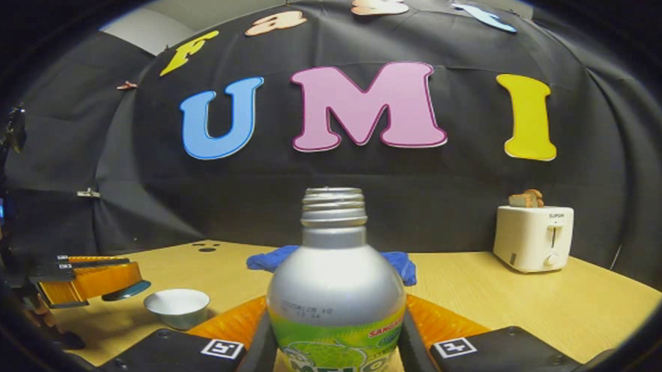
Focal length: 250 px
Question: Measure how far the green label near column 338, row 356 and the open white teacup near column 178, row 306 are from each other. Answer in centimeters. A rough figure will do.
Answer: 27

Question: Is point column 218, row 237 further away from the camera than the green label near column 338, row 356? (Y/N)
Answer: Y

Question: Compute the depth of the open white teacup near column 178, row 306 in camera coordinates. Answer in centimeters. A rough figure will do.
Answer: 23

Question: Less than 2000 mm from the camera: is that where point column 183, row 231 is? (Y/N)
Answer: Y

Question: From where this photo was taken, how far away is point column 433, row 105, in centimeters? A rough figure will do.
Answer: 53

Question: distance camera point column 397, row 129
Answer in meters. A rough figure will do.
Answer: 0.54

